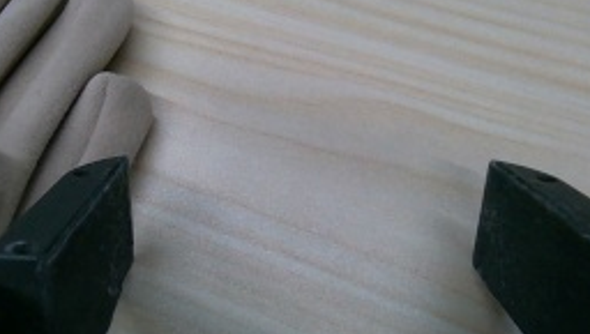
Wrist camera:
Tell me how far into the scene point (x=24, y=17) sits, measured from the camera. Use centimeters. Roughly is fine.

Approximately 12 cm.

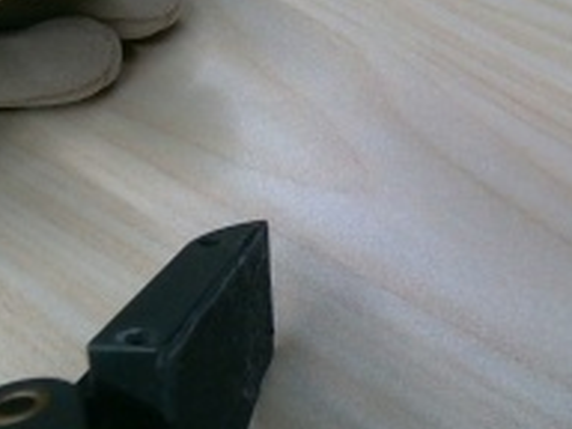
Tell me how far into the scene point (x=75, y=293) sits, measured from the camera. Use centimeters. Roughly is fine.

Approximately 12 cm.

